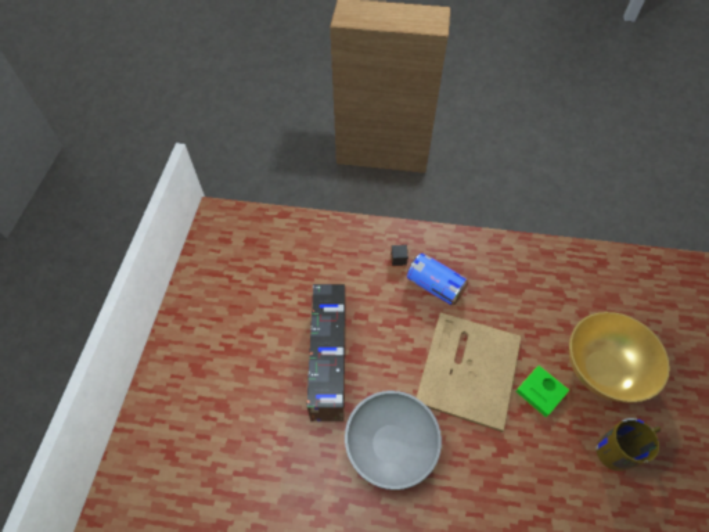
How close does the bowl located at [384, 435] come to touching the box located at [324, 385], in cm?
1.2

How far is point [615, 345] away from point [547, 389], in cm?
18.0

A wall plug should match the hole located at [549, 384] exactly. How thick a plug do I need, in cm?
2.7

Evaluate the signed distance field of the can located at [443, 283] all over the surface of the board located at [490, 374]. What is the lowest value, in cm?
2.1

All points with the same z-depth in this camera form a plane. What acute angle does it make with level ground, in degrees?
32

